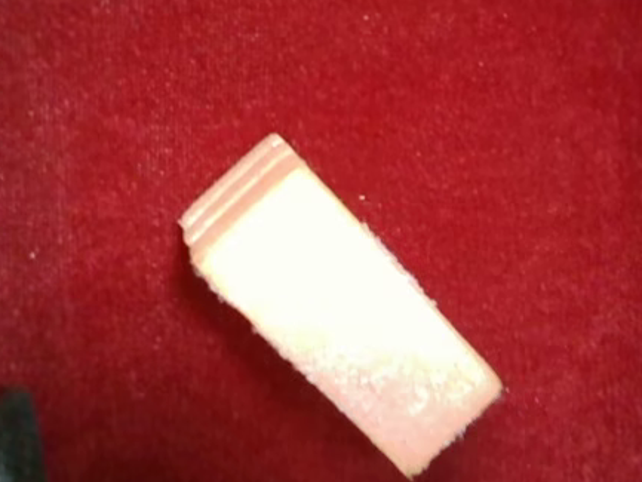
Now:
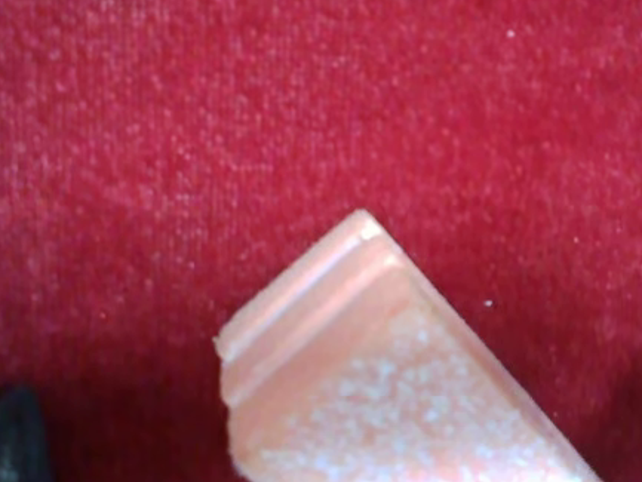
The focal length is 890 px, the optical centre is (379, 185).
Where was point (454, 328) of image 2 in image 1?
[323, 184]
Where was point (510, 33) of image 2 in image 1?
[366, 17]
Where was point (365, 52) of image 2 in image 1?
[271, 31]
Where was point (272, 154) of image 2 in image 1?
[213, 99]
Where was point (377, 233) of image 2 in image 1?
[281, 142]
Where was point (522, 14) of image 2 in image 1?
[373, 5]
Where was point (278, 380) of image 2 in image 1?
[218, 222]
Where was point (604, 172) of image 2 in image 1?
[434, 109]
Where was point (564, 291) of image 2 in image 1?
[413, 190]
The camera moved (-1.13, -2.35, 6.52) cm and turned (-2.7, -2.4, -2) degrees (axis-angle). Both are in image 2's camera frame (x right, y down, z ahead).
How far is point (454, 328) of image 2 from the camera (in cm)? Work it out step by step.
In image 1: (323, 184)
Lens distortion: small
With the camera's turn undone = (323, 184) rotated by (2.7, 2.4, 2) degrees = (361, 141)
Shift in y = 141 − 328 = -187 px
Pixels from centre = 141 − 185 = -44 px
Depth = (focal length × move down − pixels from centre × move ahead) / shift = (890 × (-2.35) − (-44) × 6.52) / (-187) = (-2091.5 − (-286.88)) / (-187) = -1804.62 / (-187) = 9.7 cm
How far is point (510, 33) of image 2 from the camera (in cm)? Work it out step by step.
In image 1: (366, 17)
Lens distortion: small
With the camera's turn undone = (366, 17) rotated by (2.7, 2.4, 2) degrees = (410, -27)
Shift in x = 410 − 510 = -100 px
Pixels from centre = 410 − 379 = 31 px
Depth = (focal length × move right − pixels from centre × move ahead) / shift = (890 × (-1.13) − 31 × 6.52) / (-100) = (-1005.7 − 202.12) / (-100) = -1207.82 / (-100) = 12.1 cm
